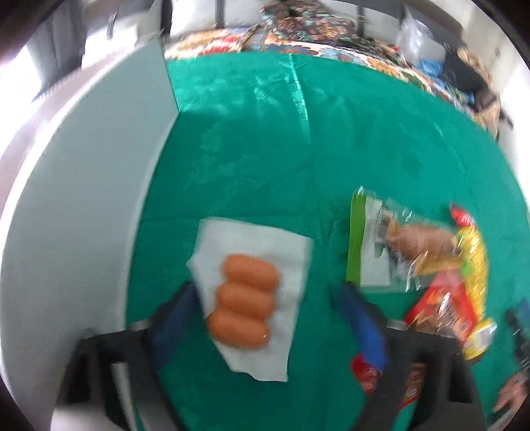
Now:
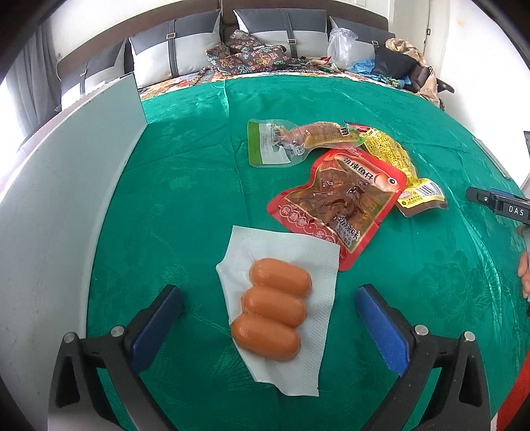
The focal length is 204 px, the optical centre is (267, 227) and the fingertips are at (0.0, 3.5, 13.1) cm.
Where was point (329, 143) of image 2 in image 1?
[438, 271]
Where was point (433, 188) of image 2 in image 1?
[489, 335]
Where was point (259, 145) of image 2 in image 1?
[361, 243]
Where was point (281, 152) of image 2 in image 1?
[383, 259]
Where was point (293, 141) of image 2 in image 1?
[404, 252]
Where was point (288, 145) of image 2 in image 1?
[395, 252]
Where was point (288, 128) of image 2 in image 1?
[401, 220]
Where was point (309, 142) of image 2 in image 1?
[422, 265]
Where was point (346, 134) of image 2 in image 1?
[457, 254]
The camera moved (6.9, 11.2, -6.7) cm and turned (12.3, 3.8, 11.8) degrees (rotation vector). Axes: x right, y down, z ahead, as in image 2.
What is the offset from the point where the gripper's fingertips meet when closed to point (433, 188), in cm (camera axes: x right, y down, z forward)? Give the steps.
Same point in image 1: (489, 335)
Lens distortion: too large to triangulate
Estimated depth ≈ 14.4 cm
Right of the camera ≈ 15.7 cm
Down from the camera ≈ -3.8 cm
Offset = (right, down, depth) - fingertips = (15.7, -3.8, 14.4) - (0.0, 3.5, 13.1) = (15.7, -7.3, 1.3) cm
Would the fingertips close on that exact spot? no
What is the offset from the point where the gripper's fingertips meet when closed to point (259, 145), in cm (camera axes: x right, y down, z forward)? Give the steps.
Same point in image 1: (361, 243)
Lens distortion: small
Corrected for the turn = (361, 243) rotated by (-12.3, -3.8, -11.8) degrees = (353, 268)
Shift in y = 268 - 145 = 123 px
Pixels from centre = 268 - 227 = 41 px
Depth = (focal length * move down - pixels from centre * move ahead) / shift = (204 * 11.2 - 41 * (-6.7)) / 123 = (2284.8 - (-274.7)) / 123 = 2559.5 / 123 = 20.8 cm
Right of the camera ≈ -0.9 cm
Down from the camera ≈ -8.8 cm
Offset = (right, down, depth) - fingertips = (-0.9, -8.8, 20.8) - (0.0, 3.5, 13.1) = (-0.9, -12.3, 7.7) cm
Would the fingertips close on that exact spot? no
